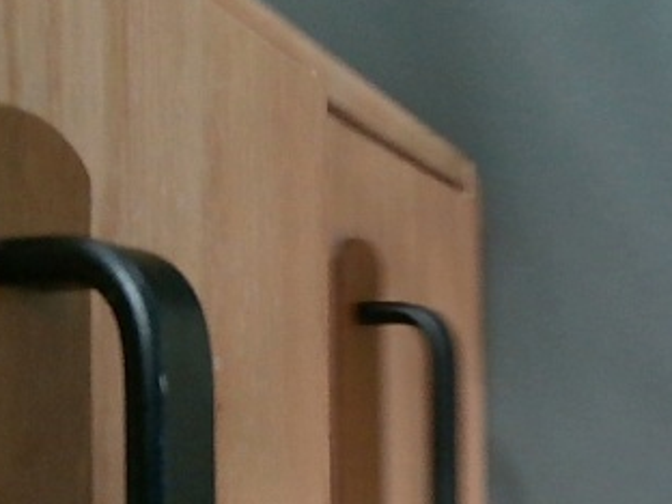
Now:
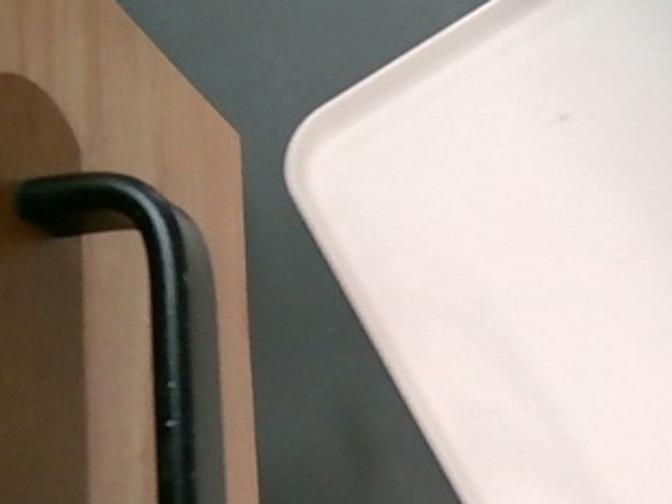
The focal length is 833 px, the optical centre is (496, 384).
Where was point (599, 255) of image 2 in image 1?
out of view
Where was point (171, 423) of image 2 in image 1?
moved
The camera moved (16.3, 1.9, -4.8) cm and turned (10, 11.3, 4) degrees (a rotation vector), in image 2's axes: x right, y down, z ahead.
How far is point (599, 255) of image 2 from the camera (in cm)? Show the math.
Match in image 1: out of view, so can't triangulate
Estimated depth ≈ 39.8 cm
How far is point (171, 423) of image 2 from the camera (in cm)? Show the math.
Match in image 1: it moved, so can't triangulate
Estimated depth ≈ 14.3 cm
